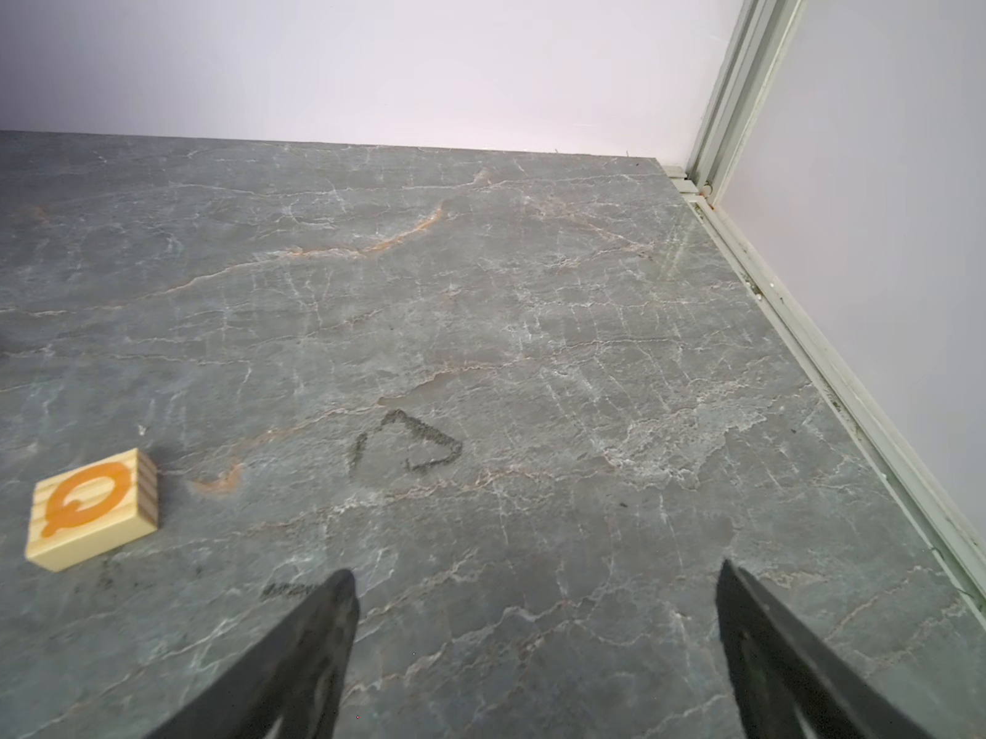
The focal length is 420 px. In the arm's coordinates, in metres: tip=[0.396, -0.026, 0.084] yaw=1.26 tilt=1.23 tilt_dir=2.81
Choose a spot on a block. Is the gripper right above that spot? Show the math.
Block: pixel (95, 506)
Where the gripper would land: (519, 663)
Offset right in the picture ≈ -0.156 m
Offset up in the picture ≈ 0.037 m
Picture right, in the arm's axes = (cos(yaw), sin(yaw)) = (cos(1.26), sin(1.26)) = (0.306, 0.952)
Picture up, in the arm's axes = (-sin(yaw), cos(yaw)) = (-0.952, 0.306)
Move = offset right · picture right + offset up · picture up = -0.156 · (0.306, 0.952) + 0.037 · (-0.952, 0.306) = (-0.083, -0.137) m
Goal = tip + move = (0.396, -0.026) + (-0.083, -0.137) = (0.313, -0.163) m
Length of the move = √((-0.083)² + (-0.137)²) = 0.160 m
Lined up (within 0.02 m)? 0.160 ≥ 0.02, so no
